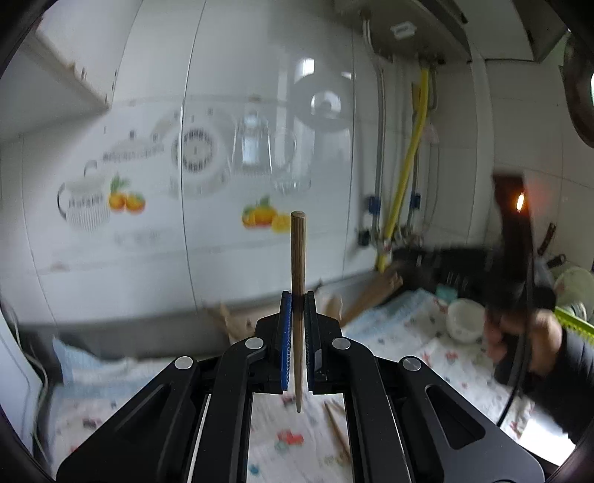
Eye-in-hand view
Q1. Identify the one closer to the camera: the surface at [139, 91] or the wooden chopstick at [297, 268].
(A) the surface at [139, 91]
(B) the wooden chopstick at [297, 268]
A1. (B) the wooden chopstick at [297, 268]

Q2. Identify the one closer to the camera: the surface at [290, 435] or the surface at [423, 337].
(A) the surface at [423, 337]
(B) the surface at [290, 435]
A2. (B) the surface at [290, 435]

Q3. Identify the one closer to the camera: the surface at [122, 315] or the surface at [440, 343].
(A) the surface at [440, 343]
(B) the surface at [122, 315]
A3. (B) the surface at [122, 315]

Q4. Distance of the surface at [122, 315] relative to the wooden chopstick at [297, 268]?
(A) 0.202 metres
(B) 0.396 metres
(C) 0.103 metres
(D) 0.053 metres
A4. (B) 0.396 metres

